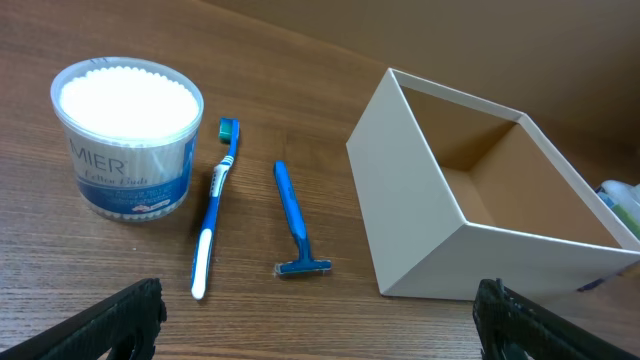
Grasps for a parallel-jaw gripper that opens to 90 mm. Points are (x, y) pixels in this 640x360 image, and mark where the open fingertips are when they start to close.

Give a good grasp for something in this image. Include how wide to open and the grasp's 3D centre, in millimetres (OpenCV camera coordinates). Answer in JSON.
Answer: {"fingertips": [[51, 134], [206, 136]], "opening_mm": 90, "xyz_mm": [-124, -30, 215]}

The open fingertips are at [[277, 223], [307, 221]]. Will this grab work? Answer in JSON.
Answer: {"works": true}

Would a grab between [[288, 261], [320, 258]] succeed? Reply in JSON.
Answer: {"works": false, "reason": "slips"}

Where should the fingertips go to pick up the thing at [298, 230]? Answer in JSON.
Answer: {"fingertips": [[271, 213], [309, 214]]}

